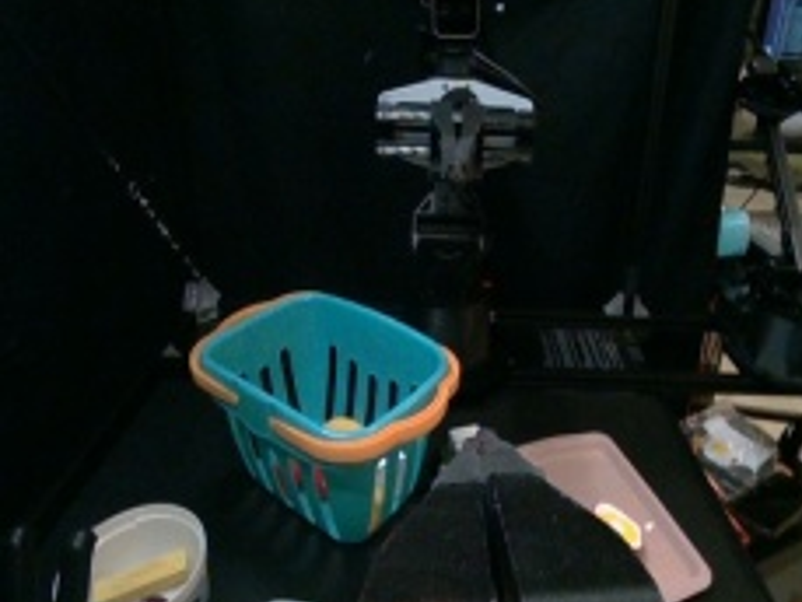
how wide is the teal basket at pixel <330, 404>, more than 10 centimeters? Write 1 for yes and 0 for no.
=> 1
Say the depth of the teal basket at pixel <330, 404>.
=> Looks like 27.9 inches.
